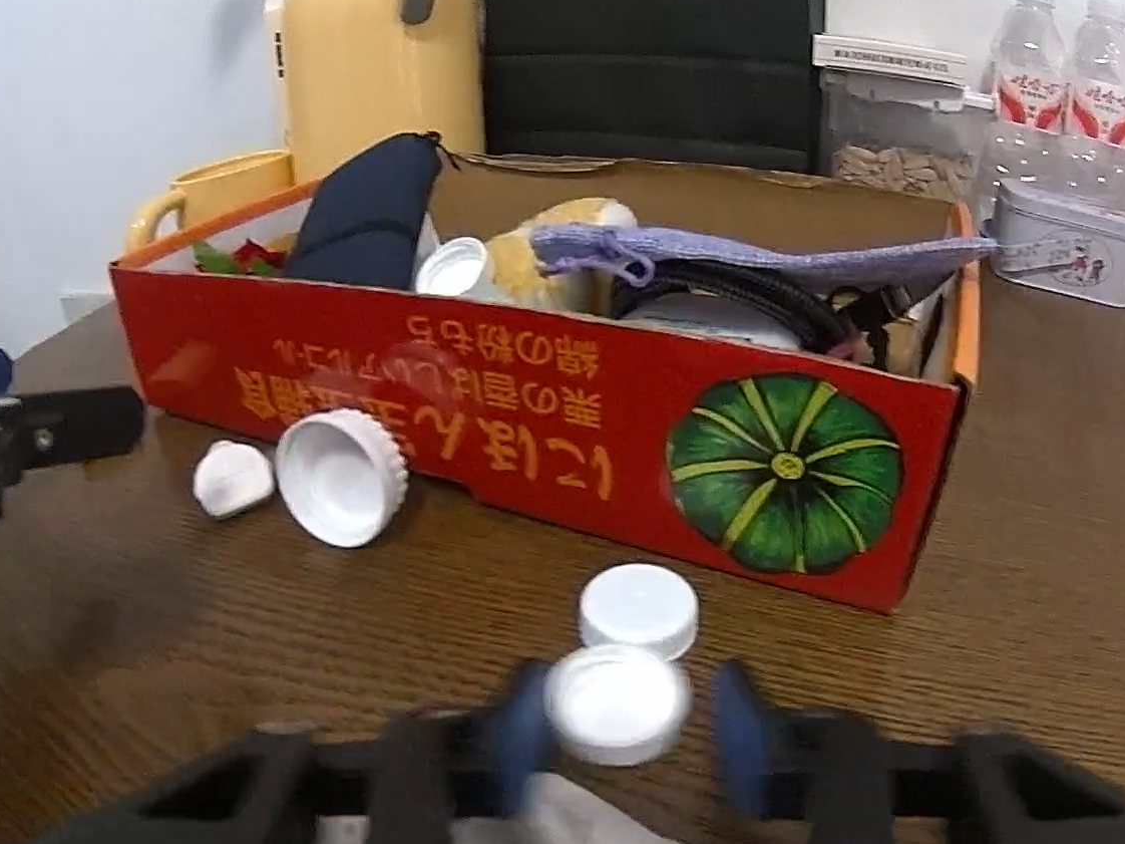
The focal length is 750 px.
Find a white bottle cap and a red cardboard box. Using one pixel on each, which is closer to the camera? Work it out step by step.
White bottle cap: pixel (617, 706), depth: about 14.5 cm
Red cardboard box: pixel (772, 465), depth: about 18.0 cm
Comparison: 14.5 < 18.0
Closer to the camera: white bottle cap
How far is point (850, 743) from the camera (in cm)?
8.7
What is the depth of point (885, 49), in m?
0.376
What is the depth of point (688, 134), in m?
0.491
